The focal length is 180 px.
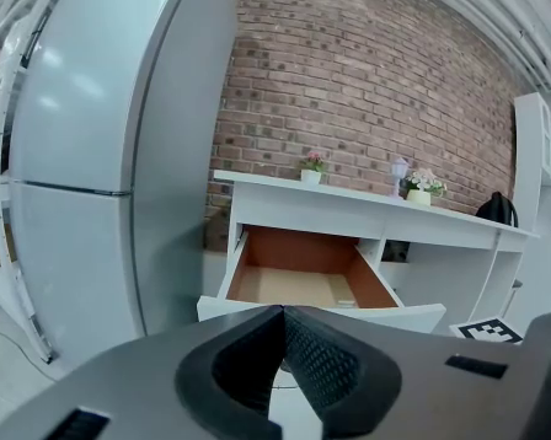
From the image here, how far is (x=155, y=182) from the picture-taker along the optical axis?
1.342ft

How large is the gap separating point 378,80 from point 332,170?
0.586 metres

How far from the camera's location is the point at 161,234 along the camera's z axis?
1.553 ft

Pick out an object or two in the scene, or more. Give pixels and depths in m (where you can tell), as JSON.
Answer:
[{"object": "tall fridge", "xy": [105, 145]}, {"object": "brick wall", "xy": [389, 84], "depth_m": 0.784}]

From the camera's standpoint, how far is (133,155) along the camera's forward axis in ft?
1.007

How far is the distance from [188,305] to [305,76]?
1198mm

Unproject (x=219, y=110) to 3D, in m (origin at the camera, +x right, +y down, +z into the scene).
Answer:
(-0.275, -0.530, 0.807)

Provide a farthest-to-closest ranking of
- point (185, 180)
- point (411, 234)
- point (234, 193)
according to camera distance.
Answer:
point (185, 180), point (411, 234), point (234, 193)

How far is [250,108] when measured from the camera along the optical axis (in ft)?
2.656

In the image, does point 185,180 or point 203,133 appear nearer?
point 185,180

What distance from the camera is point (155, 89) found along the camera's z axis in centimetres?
31.0

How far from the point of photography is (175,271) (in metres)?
0.586

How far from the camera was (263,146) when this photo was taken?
2.782 feet

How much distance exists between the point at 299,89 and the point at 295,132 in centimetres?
22.5

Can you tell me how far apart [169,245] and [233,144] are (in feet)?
1.807

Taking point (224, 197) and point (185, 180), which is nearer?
point (185, 180)

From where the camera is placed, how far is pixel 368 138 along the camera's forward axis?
846 millimetres

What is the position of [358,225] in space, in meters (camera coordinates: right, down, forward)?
(0.168, 0.012, 0.358)
